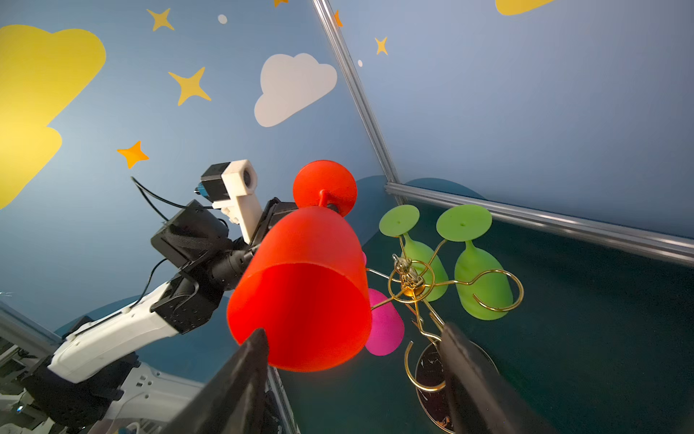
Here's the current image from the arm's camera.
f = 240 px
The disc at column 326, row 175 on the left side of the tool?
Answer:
Yes
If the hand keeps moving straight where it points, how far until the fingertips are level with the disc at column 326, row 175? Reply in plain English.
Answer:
Moving straight along its axis, the tool tip reaches the level of the disc at column 326, row 175 after 19.6 centimeters.
